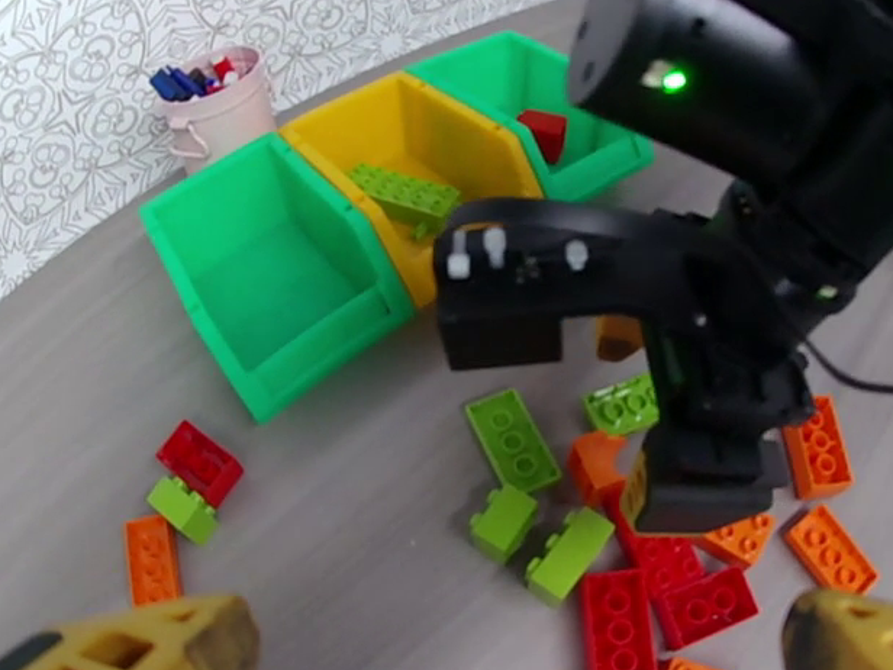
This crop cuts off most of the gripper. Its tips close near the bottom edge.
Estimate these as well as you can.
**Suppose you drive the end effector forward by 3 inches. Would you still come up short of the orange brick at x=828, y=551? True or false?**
true

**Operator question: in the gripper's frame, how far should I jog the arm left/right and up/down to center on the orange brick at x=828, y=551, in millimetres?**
187 millimetres to the right, then 162 millimetres down

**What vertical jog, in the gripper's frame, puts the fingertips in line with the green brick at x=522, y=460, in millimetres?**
131 millimetres down

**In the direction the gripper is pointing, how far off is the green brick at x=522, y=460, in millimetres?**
roughly 216 millimetres

